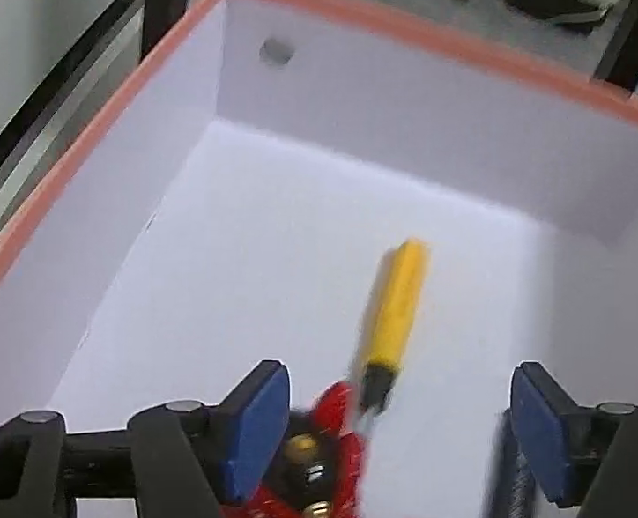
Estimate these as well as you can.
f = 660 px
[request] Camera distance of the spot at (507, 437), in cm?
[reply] Roughly 34.1 centimetres
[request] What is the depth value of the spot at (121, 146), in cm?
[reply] Roughly 30.9 centimetres
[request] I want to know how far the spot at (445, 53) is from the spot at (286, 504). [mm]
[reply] Roughly 268 millimetres
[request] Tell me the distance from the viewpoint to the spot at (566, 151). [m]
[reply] Roughly 0.399 metres
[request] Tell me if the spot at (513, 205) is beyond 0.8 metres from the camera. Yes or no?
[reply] No
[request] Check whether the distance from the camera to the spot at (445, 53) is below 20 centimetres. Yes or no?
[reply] No
